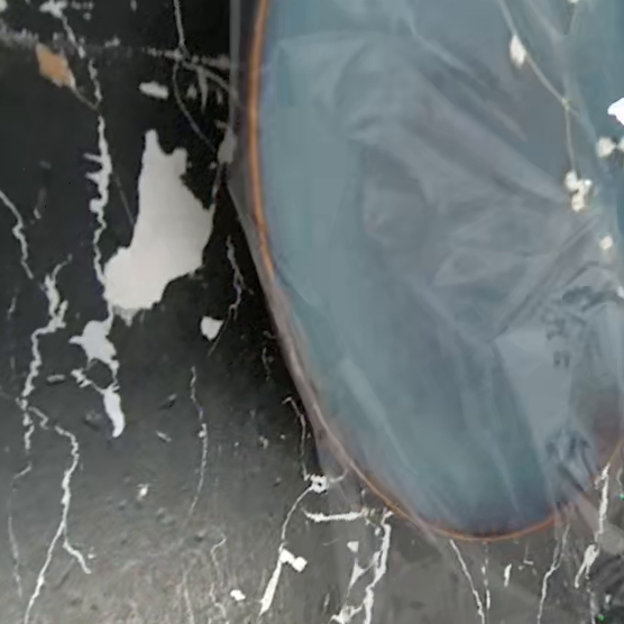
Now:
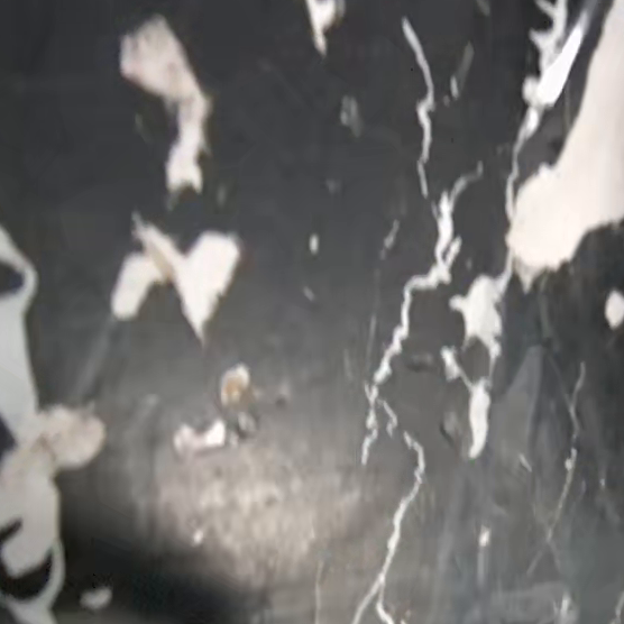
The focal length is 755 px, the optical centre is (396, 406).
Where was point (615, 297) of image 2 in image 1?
[207, 320]
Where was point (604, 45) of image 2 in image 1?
[146, 171]
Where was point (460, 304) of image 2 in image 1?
[78, 340]
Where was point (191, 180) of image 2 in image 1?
out of view
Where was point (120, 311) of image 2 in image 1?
out of view
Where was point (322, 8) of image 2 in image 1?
out of view
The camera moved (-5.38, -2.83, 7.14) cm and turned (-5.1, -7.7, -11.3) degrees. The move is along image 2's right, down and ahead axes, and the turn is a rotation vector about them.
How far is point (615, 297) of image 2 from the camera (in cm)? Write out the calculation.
In image 1: (207, 320)
Lens distortion: small, but non-square pixels can throw off triangulation
Depth by eye ~ 12.9 cm
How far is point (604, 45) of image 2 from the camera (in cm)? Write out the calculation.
In image 1: (146, 171)
Lens distortion: small, but non-square pixels can throw off triangulation
Depth by eye ~ 11.2 cm
